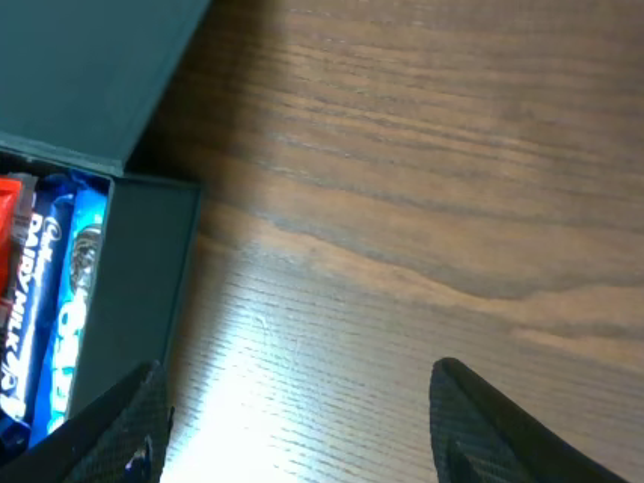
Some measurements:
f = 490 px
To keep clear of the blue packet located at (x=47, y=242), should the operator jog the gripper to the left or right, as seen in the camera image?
right
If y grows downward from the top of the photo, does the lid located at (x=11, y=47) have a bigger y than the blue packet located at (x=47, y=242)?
no
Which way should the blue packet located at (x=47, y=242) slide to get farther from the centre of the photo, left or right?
left
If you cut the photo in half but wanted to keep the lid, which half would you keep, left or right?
left
